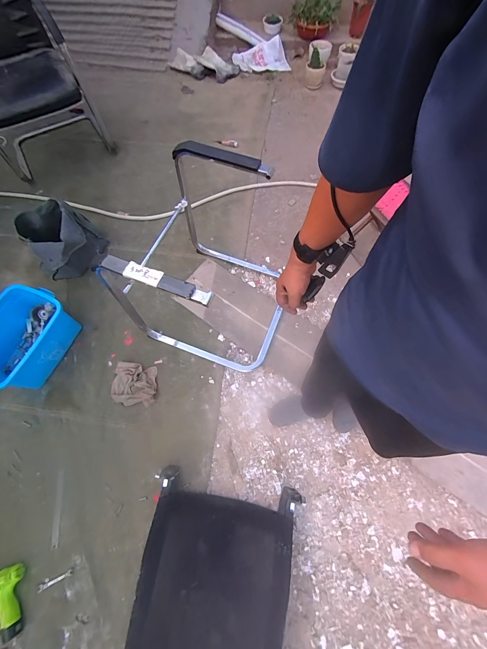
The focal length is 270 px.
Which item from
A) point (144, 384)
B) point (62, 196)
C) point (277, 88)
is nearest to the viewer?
point (144, 384)

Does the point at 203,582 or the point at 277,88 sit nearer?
the point at 203,582

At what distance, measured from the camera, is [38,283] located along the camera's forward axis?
147.2 centimetres

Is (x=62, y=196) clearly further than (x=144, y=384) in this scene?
Yes

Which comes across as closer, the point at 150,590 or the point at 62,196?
the point at 150,590

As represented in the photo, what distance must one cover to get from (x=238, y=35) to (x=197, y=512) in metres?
2.903

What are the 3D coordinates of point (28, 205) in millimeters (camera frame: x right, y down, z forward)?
(-1268, -701, 1578)

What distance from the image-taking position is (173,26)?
1.872 meters

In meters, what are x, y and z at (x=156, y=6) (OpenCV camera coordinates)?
(-0.606, -2.214, 1.867)

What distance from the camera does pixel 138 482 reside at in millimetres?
1007

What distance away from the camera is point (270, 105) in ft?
5.847

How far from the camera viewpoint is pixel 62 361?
3.910ft

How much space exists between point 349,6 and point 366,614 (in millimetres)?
3280

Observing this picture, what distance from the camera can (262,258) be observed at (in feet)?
4.579

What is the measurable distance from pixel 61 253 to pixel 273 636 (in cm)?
156.8

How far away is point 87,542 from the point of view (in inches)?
36.28

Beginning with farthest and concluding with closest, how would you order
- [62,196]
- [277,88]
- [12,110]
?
[277,88] → [62,196] → [12,110]

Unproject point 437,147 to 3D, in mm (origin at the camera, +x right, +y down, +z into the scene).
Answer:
(120, -110, 166)

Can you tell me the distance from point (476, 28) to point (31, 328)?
1.469 meters

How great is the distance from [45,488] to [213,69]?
2.631m

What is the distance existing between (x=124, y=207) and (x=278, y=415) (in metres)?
1.415

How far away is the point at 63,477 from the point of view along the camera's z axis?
100.9cm

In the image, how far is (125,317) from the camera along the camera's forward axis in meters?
1.252
